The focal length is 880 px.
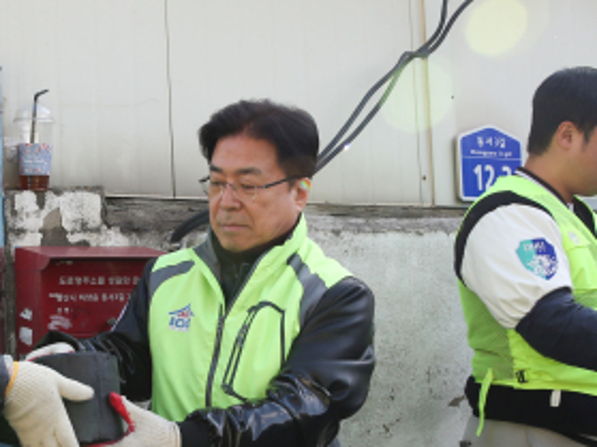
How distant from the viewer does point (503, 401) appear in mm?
2802

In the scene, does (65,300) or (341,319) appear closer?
(341,319)

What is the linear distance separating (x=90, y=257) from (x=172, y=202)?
2.04ft

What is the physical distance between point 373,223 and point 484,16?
1.26 meters

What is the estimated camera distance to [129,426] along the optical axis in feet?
6.16

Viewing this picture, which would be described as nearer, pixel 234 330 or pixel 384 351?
pixel 234 330

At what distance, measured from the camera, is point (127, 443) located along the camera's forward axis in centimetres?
184

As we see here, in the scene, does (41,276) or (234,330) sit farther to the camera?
(41,276)

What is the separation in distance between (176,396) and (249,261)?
39 cm

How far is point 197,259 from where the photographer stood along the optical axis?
2245 millimetres

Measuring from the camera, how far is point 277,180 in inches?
88.2

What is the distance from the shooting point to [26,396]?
5.81 feet

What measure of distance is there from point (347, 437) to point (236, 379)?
5.46 feet

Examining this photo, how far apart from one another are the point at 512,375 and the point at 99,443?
143 centimetres

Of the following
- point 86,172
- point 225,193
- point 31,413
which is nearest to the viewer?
point 31,413

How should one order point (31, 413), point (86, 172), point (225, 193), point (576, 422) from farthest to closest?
point (86, 172)
point (576, 422)
point (225, 193)
point (31, 413)

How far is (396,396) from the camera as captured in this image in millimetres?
3733

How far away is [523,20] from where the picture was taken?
4492mm

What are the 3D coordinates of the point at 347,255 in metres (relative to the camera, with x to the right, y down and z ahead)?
(0.20, 0.13, 3.66)

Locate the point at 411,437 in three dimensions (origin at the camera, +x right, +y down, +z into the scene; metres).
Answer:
(0.47, 0.91, 3.76)

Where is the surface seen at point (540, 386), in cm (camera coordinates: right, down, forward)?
(72, 49, 274)

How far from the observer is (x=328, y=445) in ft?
7.06

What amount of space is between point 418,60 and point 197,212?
1.40m
